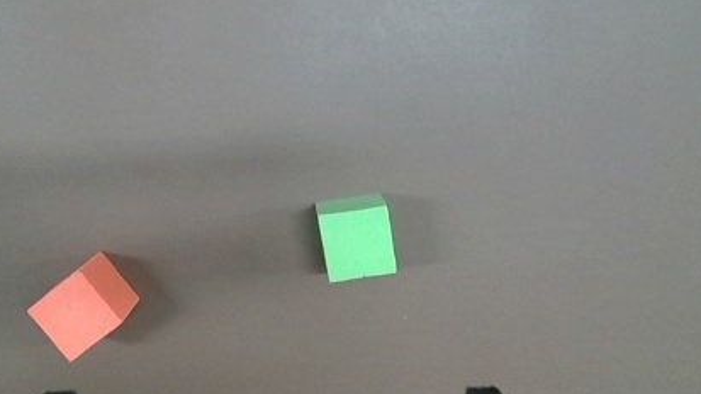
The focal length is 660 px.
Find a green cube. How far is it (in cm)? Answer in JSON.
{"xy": [357, 233], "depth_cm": 55.5}
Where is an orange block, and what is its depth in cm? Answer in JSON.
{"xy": [89, 304], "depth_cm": 56.4}
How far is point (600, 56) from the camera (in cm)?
59.0
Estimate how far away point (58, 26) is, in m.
0.588
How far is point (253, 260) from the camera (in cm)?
61.9
